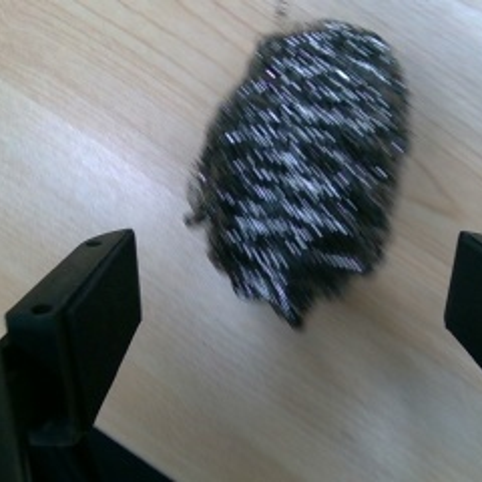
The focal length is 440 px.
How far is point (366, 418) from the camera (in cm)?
14.4
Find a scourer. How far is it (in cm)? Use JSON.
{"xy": [294, 189], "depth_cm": 8.9}
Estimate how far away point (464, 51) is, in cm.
12.2
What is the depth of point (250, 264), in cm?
9.7
